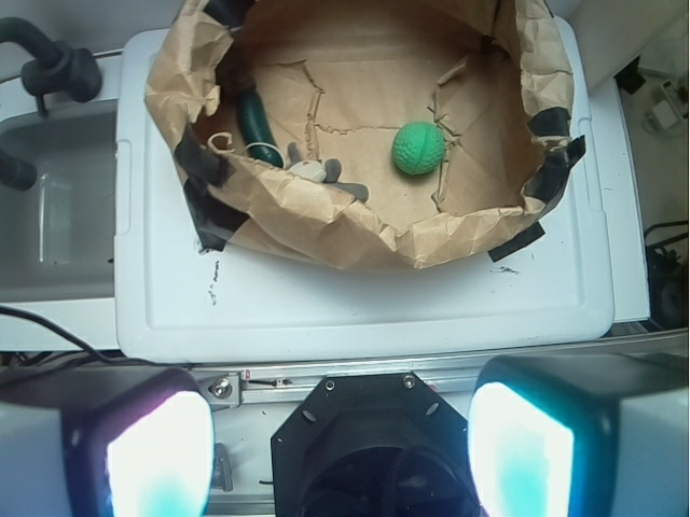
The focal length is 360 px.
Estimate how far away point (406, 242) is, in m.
0.19
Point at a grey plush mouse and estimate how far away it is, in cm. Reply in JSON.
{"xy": [314, 168], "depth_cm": 26.5}
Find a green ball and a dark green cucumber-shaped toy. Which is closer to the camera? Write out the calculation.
Green ball: pixel (419, 147), depth ≈ 26.5 cm
Dark green cucumber-shaped toy: pixel (257, 123), depth ≈ 29.4 cm
Compare the depths: 26.5 < 29.4
Answer: green ball
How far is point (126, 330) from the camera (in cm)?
29.6
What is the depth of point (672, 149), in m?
0.30
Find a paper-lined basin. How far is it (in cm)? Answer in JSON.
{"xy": [325, 231], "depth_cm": 18.8}
